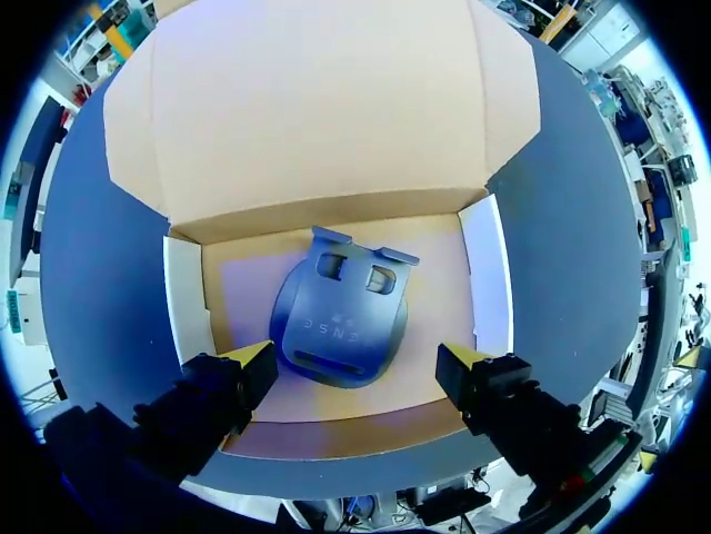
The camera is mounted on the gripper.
- the dark blue metal phone stand near (338, 323) vs the surface at (454, 231) nearer: the dark blue metal phone stand near (338, 323)
- estimated depth of the open brown cardboard box near (483, 261): 5.2 inches
- the surface at (420, 344) distance to camera: 5.7 inches
